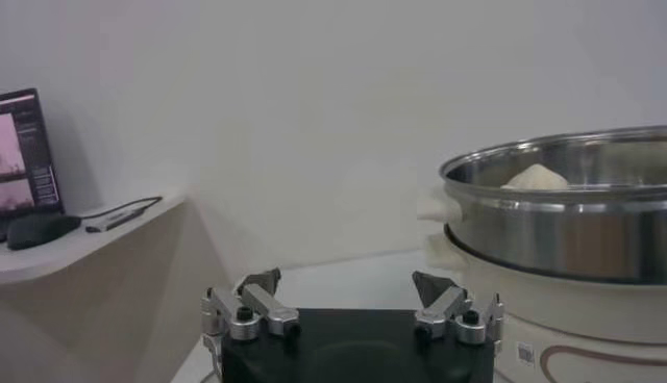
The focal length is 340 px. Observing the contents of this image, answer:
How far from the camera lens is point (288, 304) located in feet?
1.953

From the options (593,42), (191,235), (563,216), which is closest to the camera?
(563,216)

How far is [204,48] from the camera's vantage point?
0.643 meters

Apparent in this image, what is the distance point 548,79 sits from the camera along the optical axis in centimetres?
61.5

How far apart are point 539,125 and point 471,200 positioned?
42.0 centimetres

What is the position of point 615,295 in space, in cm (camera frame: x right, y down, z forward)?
(21.4, 7.8, 25.9)

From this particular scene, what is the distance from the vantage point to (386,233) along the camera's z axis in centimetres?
70.6

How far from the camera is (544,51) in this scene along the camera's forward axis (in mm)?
604

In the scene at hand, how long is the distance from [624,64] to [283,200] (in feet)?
2.183

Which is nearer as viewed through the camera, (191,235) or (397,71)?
(397,71)

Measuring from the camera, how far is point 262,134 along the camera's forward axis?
67.4cm

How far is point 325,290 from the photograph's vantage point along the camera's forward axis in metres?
0.612

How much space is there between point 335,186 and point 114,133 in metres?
0.460

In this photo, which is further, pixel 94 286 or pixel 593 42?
pixel 94 286

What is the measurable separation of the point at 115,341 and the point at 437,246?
2.647 feet

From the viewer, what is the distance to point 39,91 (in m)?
0.676

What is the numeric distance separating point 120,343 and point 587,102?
111.2 cm

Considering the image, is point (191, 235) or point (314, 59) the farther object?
point (191, 235)

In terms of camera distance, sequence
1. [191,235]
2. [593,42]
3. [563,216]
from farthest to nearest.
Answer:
[191,235]
[593,42]
[563,216]

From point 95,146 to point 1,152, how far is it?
152 mm

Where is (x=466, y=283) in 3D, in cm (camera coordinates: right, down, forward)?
(14.3, 9.8, 37.1)

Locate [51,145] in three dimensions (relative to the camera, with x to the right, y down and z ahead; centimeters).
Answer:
(-58.4, -9.8, 69.8)

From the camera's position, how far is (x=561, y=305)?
284 millimetres
